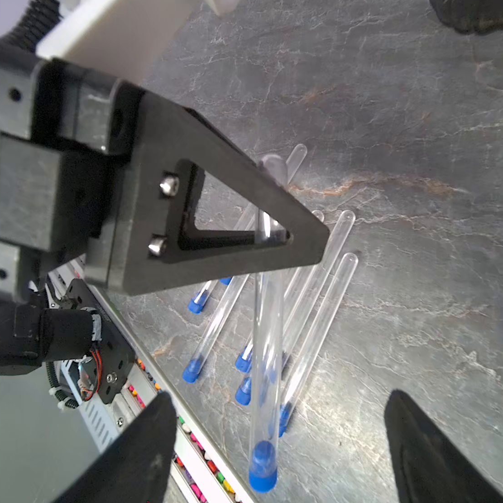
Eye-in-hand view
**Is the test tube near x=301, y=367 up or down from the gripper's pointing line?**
Down

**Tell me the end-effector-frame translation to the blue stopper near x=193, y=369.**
Left 9.2 cm; down 16.9 cm; forward 16.6 cm

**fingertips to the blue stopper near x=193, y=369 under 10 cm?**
No

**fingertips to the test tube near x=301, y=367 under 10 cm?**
No

